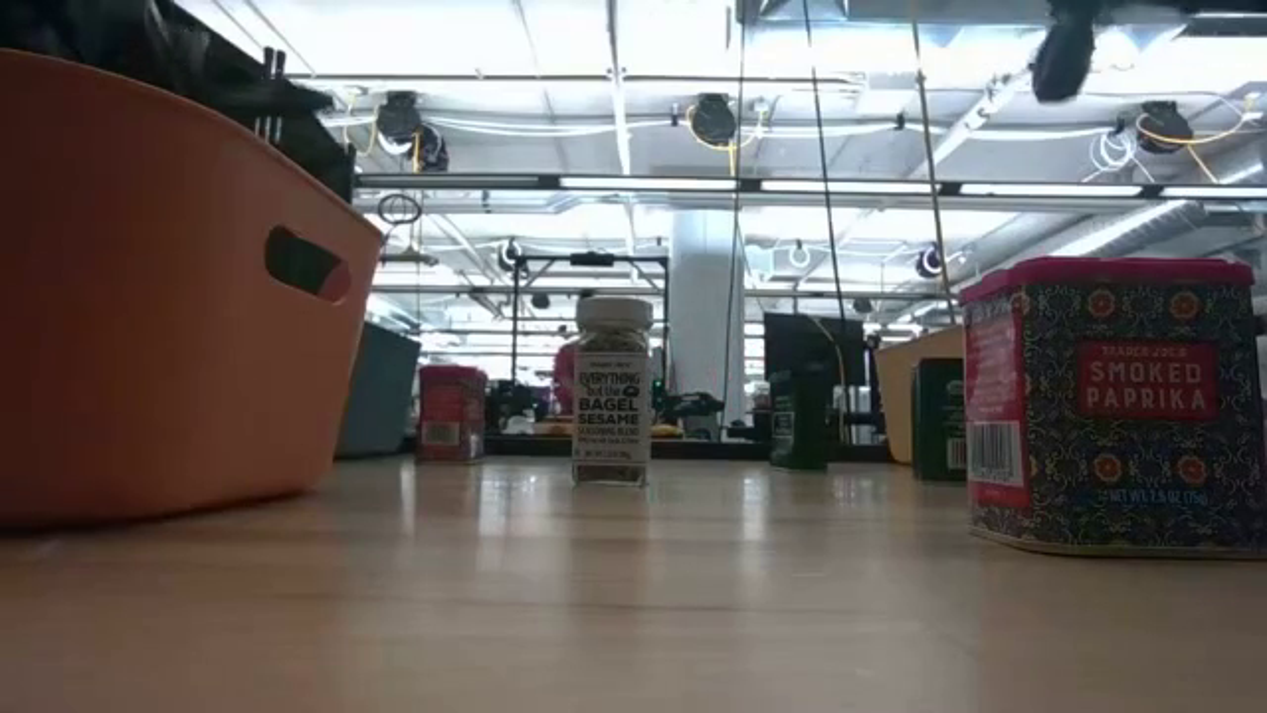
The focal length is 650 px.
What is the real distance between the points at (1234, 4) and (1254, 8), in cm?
1.2
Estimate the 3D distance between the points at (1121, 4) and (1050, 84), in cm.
6.0
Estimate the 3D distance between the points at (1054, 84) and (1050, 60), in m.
0.019
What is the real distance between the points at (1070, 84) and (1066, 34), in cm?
3.6
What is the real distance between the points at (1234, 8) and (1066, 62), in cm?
9.0
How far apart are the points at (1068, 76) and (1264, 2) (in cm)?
10.3
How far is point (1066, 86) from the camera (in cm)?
47.1
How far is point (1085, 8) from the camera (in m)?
0.444
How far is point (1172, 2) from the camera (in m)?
0.422
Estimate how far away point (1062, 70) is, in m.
0.464
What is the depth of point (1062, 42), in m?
0.475
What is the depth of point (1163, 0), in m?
0.422
